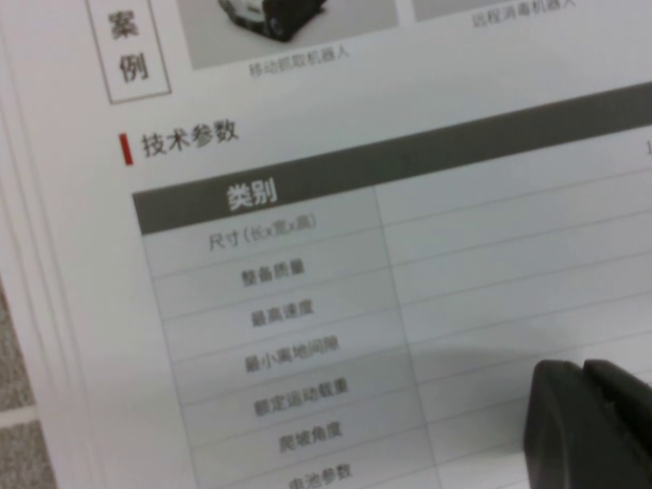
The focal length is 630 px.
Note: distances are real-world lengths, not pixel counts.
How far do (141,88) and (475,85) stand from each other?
69 millimetres

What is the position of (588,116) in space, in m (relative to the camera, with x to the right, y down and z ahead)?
(0.056, -0.027, 0.136)

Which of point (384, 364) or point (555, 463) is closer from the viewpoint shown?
point (555, 463)

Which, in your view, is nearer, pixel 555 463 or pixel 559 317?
pixel 555 463

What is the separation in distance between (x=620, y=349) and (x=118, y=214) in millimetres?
107

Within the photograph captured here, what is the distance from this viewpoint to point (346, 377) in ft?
0.424

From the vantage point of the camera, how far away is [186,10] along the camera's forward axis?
12.7 centimetres

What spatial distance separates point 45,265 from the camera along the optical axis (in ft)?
0.407

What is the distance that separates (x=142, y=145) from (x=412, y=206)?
0.056 metres

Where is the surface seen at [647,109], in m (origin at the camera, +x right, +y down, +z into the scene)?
(0.069, -0.029, 0.137)

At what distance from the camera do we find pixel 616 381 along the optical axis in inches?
3.97

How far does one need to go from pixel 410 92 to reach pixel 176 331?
69 millimetres

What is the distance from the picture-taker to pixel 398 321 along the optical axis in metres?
0.130

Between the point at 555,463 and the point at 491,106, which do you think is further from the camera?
the point at 491,106

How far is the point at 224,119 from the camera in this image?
0.128 meters

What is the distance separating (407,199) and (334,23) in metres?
0.039

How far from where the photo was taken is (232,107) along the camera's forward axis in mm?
128

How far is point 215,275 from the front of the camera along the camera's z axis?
127mm

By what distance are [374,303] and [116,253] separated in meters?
0.053

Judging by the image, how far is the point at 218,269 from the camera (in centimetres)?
12.7

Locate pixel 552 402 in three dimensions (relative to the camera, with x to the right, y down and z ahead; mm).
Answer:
(35, 25, 98)
